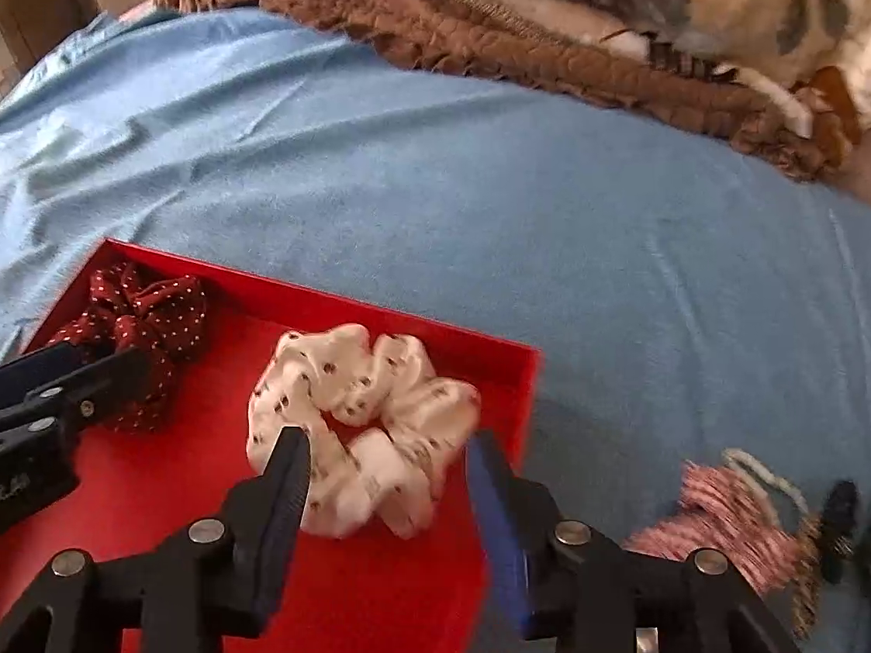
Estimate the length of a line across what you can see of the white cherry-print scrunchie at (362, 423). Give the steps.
Physical size ≈ 8.2 cm
Edge pixels: (256, 384), (447, 476)
Size in the image = sqrt((447 - 256)^2 + (476 - 384)^2) = 212 px
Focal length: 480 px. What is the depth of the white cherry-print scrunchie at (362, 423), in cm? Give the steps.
Depth = focal length * physical size / size in the image = 480 * 8.2 / 212 = 18.6 cm
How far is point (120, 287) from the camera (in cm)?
21.8
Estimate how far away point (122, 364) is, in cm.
15.0
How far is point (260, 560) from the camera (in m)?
0.070
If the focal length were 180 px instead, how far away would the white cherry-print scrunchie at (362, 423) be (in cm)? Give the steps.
Depth = focal length * physical size / size in the image = 180 * 8.2 / 212 = 7.0 cm
